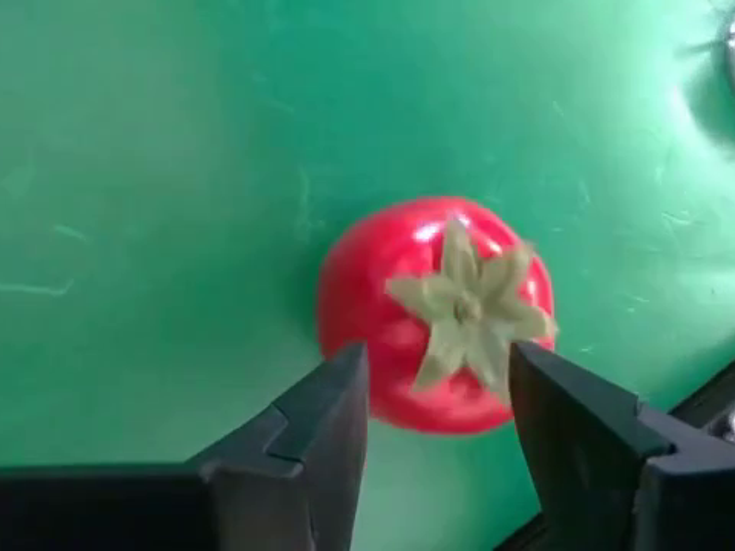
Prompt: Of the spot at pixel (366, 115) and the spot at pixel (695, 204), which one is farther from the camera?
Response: The spot at pixel (695, 204)

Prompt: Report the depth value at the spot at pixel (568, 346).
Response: ~204 millimeters

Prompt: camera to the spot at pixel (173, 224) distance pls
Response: ~163 millimeters

